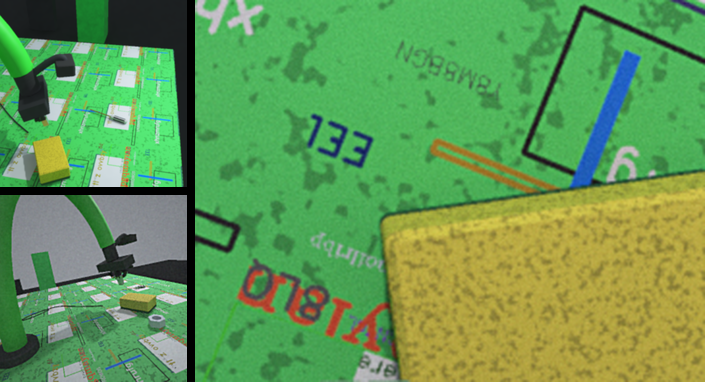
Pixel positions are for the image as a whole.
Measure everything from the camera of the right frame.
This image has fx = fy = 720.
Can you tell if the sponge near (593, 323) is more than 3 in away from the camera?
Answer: yep
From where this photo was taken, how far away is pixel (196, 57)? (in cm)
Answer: 18 cm
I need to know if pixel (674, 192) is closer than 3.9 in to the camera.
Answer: nope
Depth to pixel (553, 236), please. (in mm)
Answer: 162 mm
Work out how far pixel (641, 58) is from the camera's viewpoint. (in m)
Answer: 0.20 m
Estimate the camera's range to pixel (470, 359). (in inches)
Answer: 6 in
